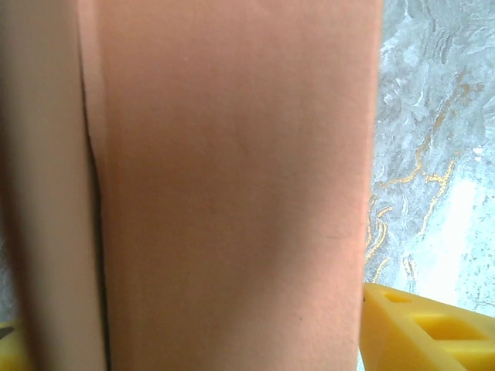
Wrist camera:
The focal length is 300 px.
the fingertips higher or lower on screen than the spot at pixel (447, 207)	lower
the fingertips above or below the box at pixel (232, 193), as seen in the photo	below
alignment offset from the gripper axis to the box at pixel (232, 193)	left: 5 millimetres, then up: 46 millimetres
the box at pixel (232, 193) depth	56 millimetres
